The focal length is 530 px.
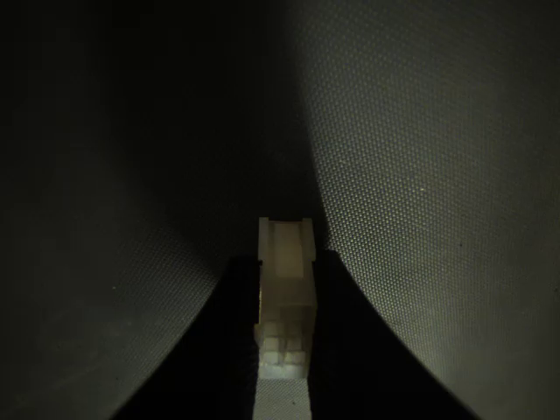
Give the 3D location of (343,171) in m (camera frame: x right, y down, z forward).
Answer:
(0.014, -0.009, 0.121)

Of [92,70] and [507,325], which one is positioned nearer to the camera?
[92,70]

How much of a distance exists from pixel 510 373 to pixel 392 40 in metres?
0.11

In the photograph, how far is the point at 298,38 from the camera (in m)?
0.10

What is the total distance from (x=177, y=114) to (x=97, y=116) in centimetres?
1.7

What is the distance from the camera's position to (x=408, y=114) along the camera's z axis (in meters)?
0.11

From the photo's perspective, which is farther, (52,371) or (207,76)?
(52,371)

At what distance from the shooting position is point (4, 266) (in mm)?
135

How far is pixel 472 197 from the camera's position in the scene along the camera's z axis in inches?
5.03

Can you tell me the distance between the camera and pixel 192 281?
14.0cm

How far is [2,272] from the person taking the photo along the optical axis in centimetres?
13.6

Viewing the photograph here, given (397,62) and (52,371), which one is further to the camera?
(52,371)

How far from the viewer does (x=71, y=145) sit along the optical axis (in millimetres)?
118

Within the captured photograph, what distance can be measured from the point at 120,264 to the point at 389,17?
0.09 meters

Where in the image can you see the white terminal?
[285,289]

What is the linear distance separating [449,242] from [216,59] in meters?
0.07

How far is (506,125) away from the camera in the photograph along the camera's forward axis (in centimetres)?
11.7

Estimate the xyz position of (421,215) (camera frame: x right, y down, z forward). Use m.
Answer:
(0.034, 0.001, 0.130)
